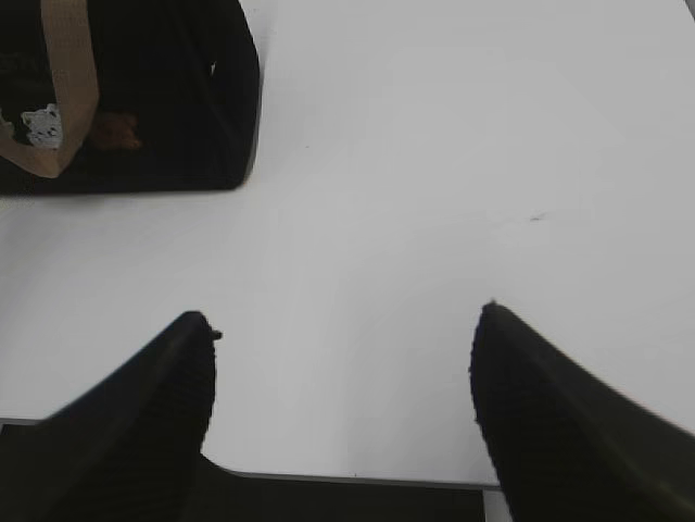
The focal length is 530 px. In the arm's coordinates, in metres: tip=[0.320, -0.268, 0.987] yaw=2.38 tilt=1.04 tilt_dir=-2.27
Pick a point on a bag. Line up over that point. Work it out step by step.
Bag: at (164, 98)
Spot straight below the gripper: (378, 509)
Offset right in the picture ≈ -0.131 m
Offset up in the picture ≈ 0.243 m
Picture right, in the arm's axes = (cos(yaw), sin(yaw)) = (cos(2.38), sin(2.38)) = (-0.724, 0.690)
Picture up, in the arm's axes = (-sin(yaw), cos(yaw)) = (-0.690, -0.724)
Move = offset right × picture right + offset up × picture up = -0.131 × (-0.724, 0.690) + 0.243 × (-0.690, -0.724) = (-0.073, -0.266) m
Goal = tip + move = (0.320, -0.268) + (-0.073, -0.266) = (0.247, -0.534) m
Distance to move = √((-0.073)² + (-0.266)²) = 0.276 m
Already lined up (within 0.02 m)? 0.276 ≥ 0.02, so no
